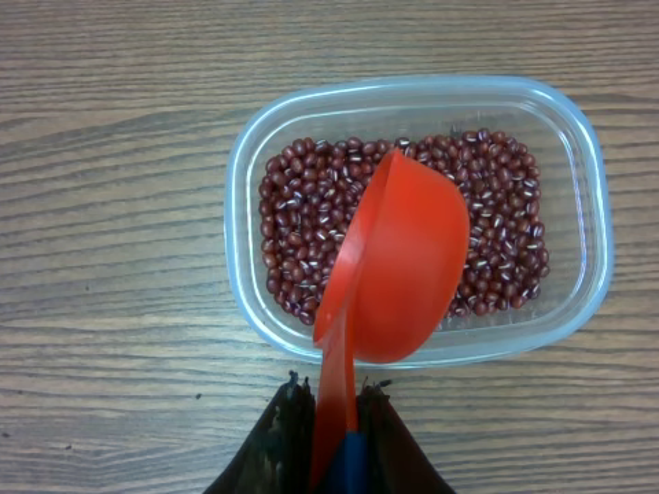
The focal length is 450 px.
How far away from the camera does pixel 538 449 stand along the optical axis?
0.794 feet

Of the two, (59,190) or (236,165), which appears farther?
(59,190)

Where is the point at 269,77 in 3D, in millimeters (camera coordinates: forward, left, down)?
(264, 35, -100)

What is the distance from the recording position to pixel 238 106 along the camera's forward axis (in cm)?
26.2

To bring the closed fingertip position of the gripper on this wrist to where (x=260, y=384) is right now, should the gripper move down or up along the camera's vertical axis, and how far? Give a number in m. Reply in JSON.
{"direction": "down", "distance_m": 0.042}

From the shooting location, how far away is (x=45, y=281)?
0.841 ft

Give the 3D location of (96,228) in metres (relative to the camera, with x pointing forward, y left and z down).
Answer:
(0.258, 0.134, -0.011)

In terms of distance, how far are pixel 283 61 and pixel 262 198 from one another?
108mm

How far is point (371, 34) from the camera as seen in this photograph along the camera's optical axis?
26.4 cm

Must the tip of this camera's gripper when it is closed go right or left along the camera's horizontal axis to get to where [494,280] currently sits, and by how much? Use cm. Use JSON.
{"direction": "right", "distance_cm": 7.8}

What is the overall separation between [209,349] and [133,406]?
52 millimetres

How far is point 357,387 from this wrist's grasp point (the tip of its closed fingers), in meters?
0.16

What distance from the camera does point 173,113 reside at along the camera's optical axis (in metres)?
0.26

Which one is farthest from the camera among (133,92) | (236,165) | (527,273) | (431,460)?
(133,92)

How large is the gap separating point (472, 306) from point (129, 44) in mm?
247

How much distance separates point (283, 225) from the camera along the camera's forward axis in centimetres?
21.0

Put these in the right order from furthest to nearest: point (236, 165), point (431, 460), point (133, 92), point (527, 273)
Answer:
point (133, 92)
point (431, 460)
point (527, 273)
point (236, 165)

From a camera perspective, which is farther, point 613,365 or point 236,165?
point 613,365

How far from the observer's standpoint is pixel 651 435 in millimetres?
241

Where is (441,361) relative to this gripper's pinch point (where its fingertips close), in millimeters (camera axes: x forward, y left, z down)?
(84, -43, 12)

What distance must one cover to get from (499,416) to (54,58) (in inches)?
13.06

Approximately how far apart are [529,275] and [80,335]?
0.24 metres

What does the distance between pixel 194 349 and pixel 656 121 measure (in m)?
0.30

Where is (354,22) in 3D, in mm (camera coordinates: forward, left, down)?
(265, -15, -135)

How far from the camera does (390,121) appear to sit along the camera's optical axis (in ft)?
0.67

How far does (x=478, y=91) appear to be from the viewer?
18.6cm

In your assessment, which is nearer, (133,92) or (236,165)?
(236,165)
